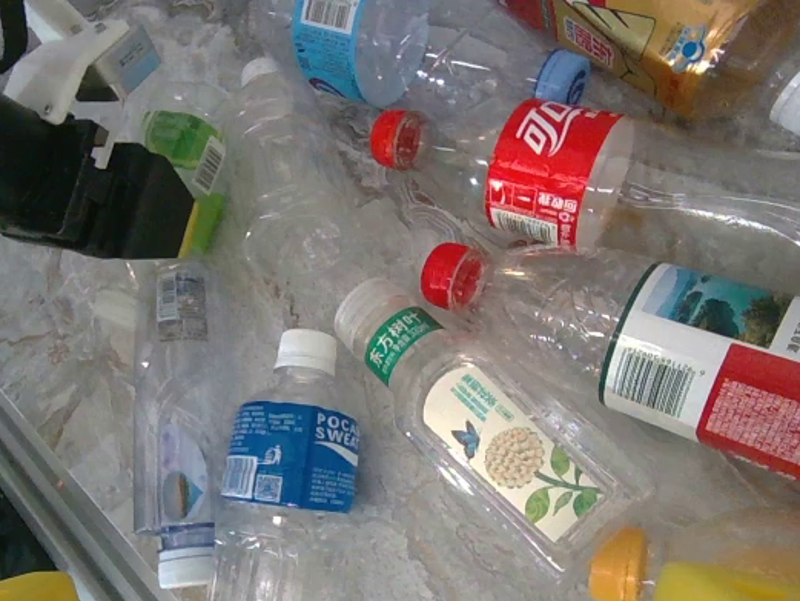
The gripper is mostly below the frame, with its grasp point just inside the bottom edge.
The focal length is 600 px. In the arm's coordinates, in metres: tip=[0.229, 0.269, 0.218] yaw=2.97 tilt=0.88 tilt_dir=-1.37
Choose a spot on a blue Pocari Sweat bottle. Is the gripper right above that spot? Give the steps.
Blue Pocari Sweat bottle: pixel (287, 488)
Going straight down, the gripper lands at: (551, 592)
Error right in the picture ≈ -0.100 m
Error up in the picture ≈ 0.047 m
Picture right, in the arm's axes = (cos(yaw), sin(yaw)) = (cos(2.97), sin(2.97)) = (-0.985, 0.171)
Picture up, in the arm's axes = (-sin(yaw), cos(yaw)) = (-0.171, -0.985)
Move = error right × picture right + error up × picture up = -0.100 × (-0.985, 0.171) + 0.047 × (-0.171, -0.985) = (0.090, -0.063) m
Goal = tip + move = (0.229, 0.269) + (0.090, -0.063) = (0.319, 0.206) m
Length of the move = √(0.090² + (-0.063)²) = 0.110 m
Lined up (within 0.02 m)? 0.110 ≥ 0.02, so no
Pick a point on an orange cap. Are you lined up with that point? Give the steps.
Orange cap: pixel (619, 567)
Going straight down, the gripper lands at: (551, 592)
Error right in the picture ≈ 0.031 m
Error up in the picture ≈ 0.008 m
Picture right, in the arm's axes = (cos(yaw), sin(yaw)) = (cos(2.97), sin(2.97)) = (-0.985, 0.171)
Picture up, in the arm's axes = (-sin(yaw), cos(yaw)) = (-0.171, -0.985)
Move = error right × picture right + error up × picture up = 0.031 × (-0.985, 0.171) + 0.008 × (-0.171, -0.985) = (-0.032, -0.003) m
Goal = tip + move = (0.229, 0.269) + (-0.032, -0.003) = (0.197, 0.266) m
Length of the move = √((-0.032)² + (-0.003)²) = 0.032 m
Lined up (within 0.02 m)? 0.032 ≥ 0.02, so no
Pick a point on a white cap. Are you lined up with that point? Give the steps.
White cap: pixel (312, 349)
Going straight down, the gripper lands at: (551, 592)
Error right in the picture ≈ -0.095 m
Error up in the picture ≈ 0.117 m
Picture right, in the arm's axes = (cos(yaw), sin(yaw)) = (cos(2.97), sin(2.97)) = (-0.985, 0.171)
Picture up, in the arm's axes = (-sin(yaw), cos(yaw)) = (-0.171, -0.985)
Move = error right × picture right + error up × picture up = -0.095 × (-0.985, 0.171) + 0.117 × (-0.171, -0.985) = (0.074, -0.131) m
Goal = tip + move = (0.229, 0.269) + (0.074, -0.131) = (0.303, 0.138) m
Length of the move = √(0.074² + (-0.131)²) = 0.150 m
Lined up (within 0.02 m)? 0.150 ≥ 0.02, so no
